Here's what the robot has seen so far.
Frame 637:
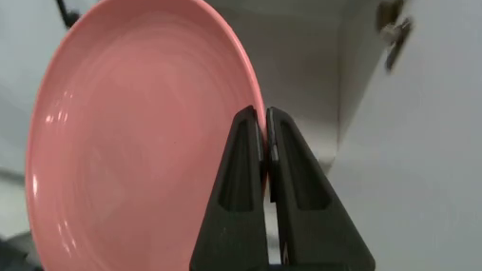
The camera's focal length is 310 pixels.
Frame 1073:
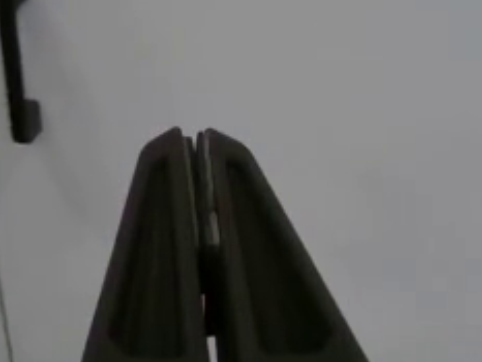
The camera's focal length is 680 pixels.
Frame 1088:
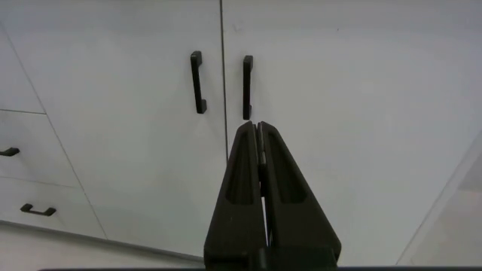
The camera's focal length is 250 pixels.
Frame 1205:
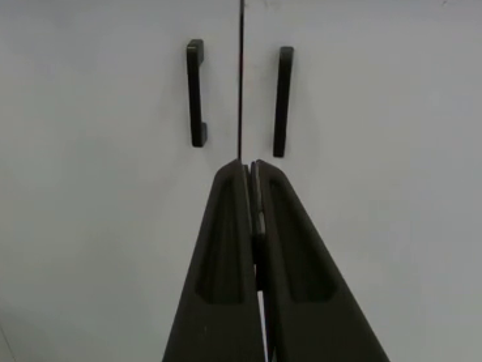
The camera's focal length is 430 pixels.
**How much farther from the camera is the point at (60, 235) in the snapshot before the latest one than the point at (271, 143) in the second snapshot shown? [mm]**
465 mm.

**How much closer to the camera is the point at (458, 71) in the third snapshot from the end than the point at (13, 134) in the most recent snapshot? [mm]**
118 mm.

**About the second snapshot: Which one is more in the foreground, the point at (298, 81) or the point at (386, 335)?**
The point at (298, 81).

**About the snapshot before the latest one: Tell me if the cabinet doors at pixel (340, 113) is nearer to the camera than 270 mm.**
Nope.

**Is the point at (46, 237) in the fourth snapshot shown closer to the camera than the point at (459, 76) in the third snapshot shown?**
Nope.

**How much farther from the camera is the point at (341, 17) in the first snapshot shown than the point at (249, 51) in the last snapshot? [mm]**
373 mm.

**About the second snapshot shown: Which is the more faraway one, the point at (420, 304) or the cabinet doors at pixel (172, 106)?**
The point at (420, 304).

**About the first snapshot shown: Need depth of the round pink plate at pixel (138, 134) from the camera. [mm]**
Roughly 182 mm.

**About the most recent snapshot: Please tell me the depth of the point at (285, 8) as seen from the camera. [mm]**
Roughly 356 mm.

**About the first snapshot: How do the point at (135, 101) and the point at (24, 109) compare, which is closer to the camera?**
The point at (135, 101).

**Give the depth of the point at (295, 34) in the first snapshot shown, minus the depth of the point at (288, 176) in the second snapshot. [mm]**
331 mm.

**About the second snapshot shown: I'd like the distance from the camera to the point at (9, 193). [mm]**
Roughly 408 mm.

